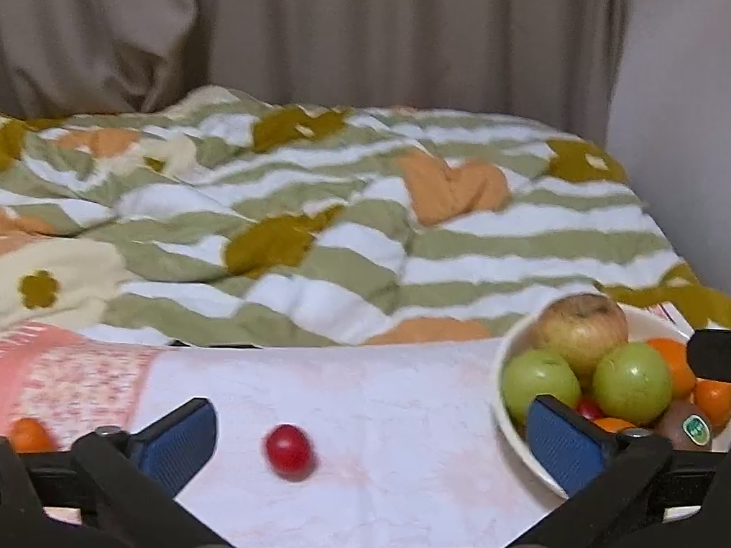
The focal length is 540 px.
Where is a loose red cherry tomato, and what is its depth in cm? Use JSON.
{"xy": [289, 450], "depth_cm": 32.0}
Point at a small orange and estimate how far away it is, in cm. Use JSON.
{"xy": [30, 434], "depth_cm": 30.4}
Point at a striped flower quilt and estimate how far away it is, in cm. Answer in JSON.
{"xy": [266, 212], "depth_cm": 91.4}
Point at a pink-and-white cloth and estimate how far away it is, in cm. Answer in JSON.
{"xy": [373, 385], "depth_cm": 39.1}
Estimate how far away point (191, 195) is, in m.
0.900
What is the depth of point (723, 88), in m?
0.842
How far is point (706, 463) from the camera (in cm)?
8.6
